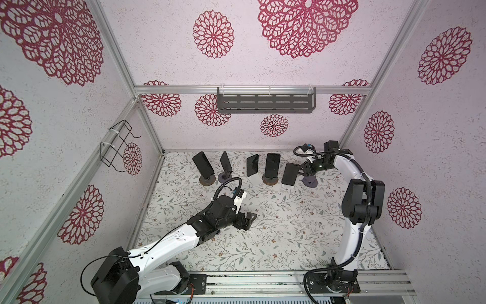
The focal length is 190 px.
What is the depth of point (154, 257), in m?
0.457
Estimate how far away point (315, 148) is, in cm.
88.4
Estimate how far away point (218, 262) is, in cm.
81.4
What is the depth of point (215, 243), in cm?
86.3
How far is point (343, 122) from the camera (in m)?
1.132
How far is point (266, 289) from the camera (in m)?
0.748
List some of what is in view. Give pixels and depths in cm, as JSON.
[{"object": "wooden round phone stand", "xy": [204, 182], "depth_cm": 106.2}, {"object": "dark purple folding stand", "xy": [311, 182], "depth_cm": 103.1}, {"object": "purple round phone stand", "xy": [222, 177], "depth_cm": 108.9}, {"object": "white phone stand", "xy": [256, 181], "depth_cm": 108.5}, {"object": "aluminium base rail", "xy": [336, 284], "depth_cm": 69.6}, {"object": "wooden round stand grey plate", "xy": [269, 181], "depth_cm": 108.1}]
